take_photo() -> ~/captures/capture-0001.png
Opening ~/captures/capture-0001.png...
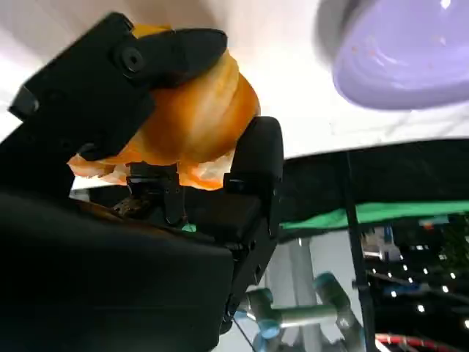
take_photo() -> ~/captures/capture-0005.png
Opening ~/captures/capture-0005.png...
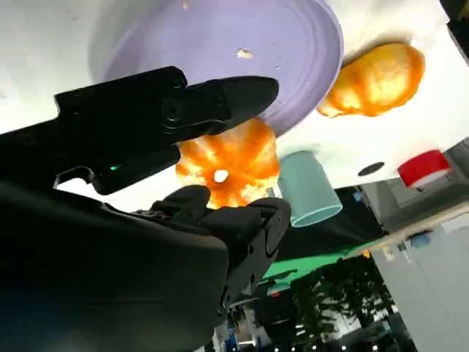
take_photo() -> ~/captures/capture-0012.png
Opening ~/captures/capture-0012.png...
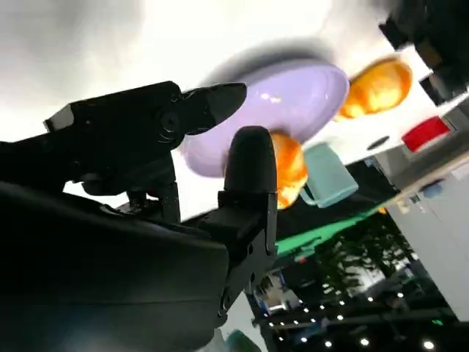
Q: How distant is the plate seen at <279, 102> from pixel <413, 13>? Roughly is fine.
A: 147 millimetres
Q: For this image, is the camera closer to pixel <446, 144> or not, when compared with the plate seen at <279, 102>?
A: Nope
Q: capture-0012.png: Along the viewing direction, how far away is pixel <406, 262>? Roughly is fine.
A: 3791 millimetres
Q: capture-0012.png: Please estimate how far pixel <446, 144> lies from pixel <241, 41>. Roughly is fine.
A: 1920 millimetres
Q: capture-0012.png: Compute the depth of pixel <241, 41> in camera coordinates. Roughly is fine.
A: 222 millimetres
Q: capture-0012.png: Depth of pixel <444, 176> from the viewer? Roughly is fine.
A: 2007 millimetres
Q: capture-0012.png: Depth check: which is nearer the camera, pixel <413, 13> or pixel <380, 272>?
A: Pixel <413, 13>
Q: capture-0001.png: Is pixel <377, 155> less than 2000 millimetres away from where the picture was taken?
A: Yep
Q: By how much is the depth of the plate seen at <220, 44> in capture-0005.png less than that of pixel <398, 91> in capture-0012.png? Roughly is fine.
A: 122 millimetres
